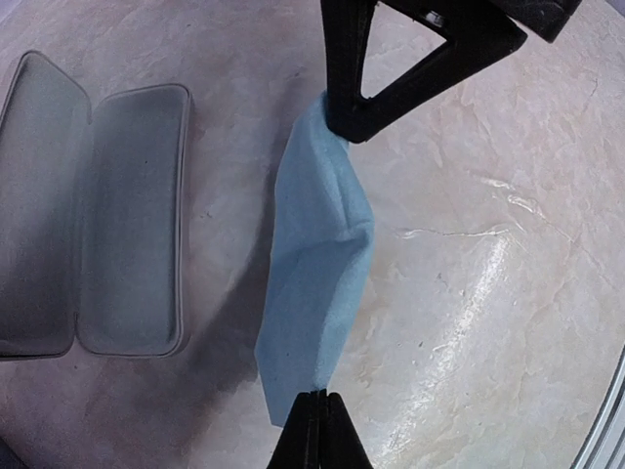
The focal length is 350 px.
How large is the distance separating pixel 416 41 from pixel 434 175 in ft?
0.372

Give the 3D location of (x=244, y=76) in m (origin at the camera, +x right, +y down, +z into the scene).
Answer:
(-0.046, -0.105, 0.211)

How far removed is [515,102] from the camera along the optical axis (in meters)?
0.217

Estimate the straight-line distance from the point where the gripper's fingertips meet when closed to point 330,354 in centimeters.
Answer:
1.7

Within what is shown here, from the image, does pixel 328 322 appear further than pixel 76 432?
No

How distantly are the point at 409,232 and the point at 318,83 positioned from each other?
112mm

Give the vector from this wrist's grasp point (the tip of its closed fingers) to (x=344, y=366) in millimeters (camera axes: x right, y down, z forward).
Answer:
(15, 18, 77)

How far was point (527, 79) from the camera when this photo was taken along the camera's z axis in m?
0.224

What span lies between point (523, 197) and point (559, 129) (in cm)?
8.1

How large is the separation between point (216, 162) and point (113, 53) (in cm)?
14.5

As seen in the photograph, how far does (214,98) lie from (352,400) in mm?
199

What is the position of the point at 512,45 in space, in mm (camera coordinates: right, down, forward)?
(56, -53, 76)

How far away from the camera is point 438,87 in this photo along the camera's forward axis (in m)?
0.099

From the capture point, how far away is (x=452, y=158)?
0.202 meters

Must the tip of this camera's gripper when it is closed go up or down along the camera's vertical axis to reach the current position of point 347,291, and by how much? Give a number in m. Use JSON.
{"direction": "up", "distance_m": 0.033}

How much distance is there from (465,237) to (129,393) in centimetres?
21.4

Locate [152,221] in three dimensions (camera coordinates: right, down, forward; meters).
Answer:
(-0.092, -0.008, 0.183)

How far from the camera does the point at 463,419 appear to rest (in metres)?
0.165

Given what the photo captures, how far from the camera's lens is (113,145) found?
0.196m

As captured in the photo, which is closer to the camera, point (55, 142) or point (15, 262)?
point (15, 262)

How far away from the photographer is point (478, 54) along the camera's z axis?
0.273ft

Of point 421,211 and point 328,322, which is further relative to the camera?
point 421,211

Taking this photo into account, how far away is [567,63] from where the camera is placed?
236 millimetres

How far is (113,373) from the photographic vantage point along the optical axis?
0.164 metres

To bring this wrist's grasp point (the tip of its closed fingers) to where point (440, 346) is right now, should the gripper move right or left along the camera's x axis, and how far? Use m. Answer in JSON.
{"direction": "right", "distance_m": 0.069}
